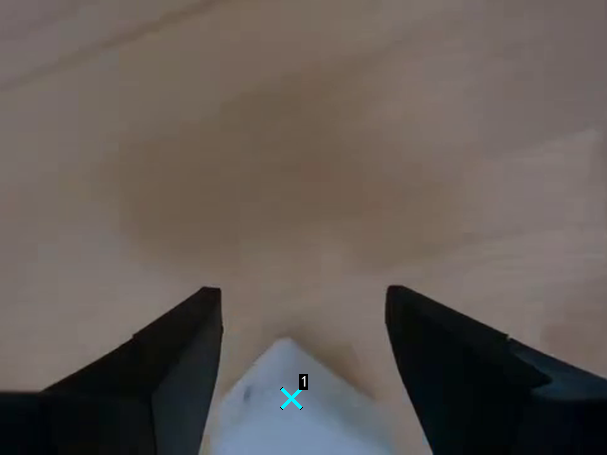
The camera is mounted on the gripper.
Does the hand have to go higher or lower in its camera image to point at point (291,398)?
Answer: down
